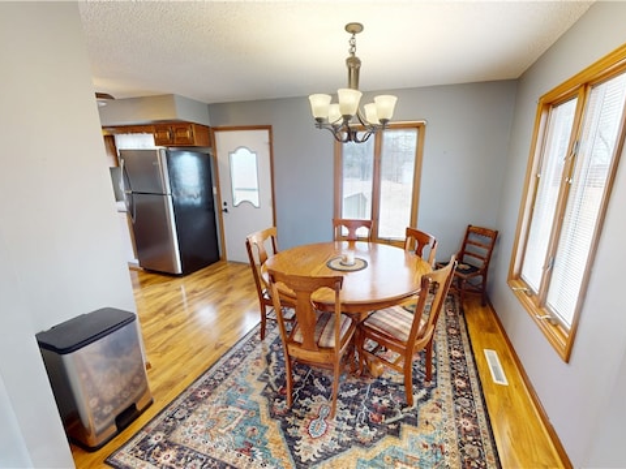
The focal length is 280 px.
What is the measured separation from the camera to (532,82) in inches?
85.0

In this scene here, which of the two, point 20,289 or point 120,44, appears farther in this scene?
point 120,44

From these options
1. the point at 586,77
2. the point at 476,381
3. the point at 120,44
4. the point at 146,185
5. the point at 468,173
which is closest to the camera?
the point at 586,77

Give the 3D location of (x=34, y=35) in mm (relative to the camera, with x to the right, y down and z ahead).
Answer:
(-1218, -885, 1380)

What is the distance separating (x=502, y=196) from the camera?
275cm

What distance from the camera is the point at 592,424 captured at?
1.11m

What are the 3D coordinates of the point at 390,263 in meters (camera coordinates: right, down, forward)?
(0.59, 0.22, 2.02)

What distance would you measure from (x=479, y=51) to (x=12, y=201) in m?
2.93

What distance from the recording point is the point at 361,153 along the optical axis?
11.0 ft

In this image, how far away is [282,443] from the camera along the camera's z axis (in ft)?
4.99

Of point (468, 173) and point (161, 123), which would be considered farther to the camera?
point (161, 123)

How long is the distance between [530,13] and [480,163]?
1547mm

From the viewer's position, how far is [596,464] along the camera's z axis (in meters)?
0.59

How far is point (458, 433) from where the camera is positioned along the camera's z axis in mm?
1478

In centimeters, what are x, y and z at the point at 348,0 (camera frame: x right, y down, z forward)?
(21, -126, 150)

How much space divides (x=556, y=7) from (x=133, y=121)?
4351 mm

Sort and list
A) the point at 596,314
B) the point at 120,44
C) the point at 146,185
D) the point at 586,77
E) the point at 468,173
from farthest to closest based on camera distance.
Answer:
the point at 146,185 → the point at 468,173 → the point at 120,44 → the point at 586,77 → the point at 596,314

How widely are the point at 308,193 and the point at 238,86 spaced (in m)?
1.43

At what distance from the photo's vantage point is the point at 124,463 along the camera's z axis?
151 centimetres

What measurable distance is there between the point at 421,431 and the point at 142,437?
60.6 inches

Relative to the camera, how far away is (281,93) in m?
3.36

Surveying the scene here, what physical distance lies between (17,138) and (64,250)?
543 millimetres
